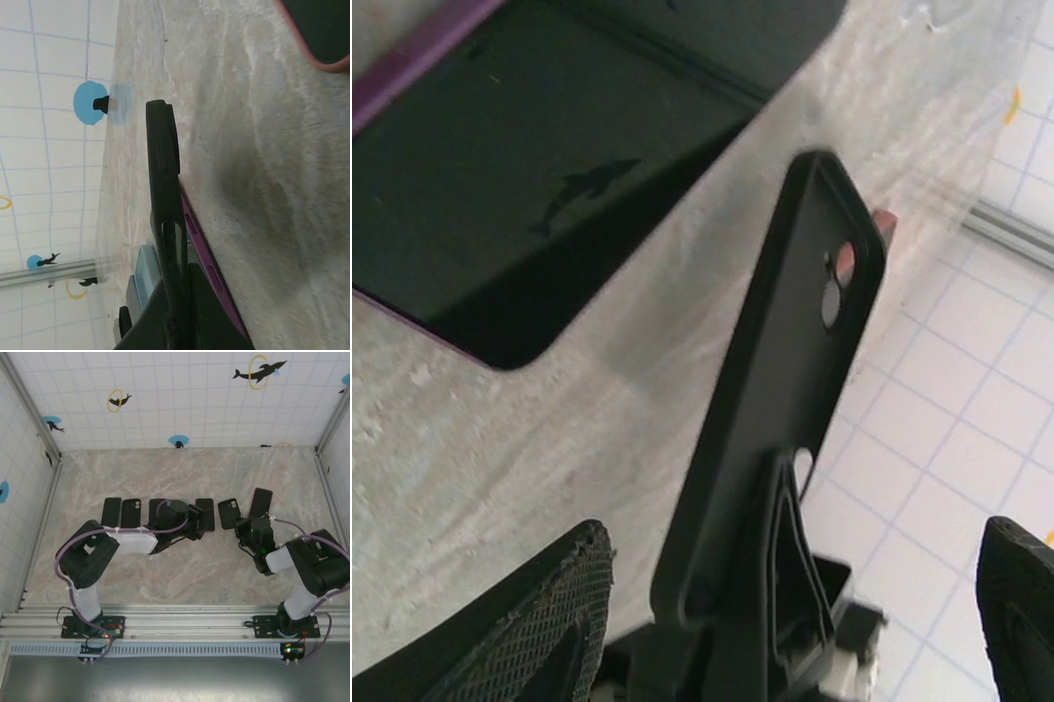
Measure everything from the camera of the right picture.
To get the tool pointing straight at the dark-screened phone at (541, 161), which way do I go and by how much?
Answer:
The move is 5.0 centimeters to the left and 5.5 centimeters up.
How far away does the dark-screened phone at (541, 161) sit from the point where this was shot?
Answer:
I'd say 11.2 centimeters.
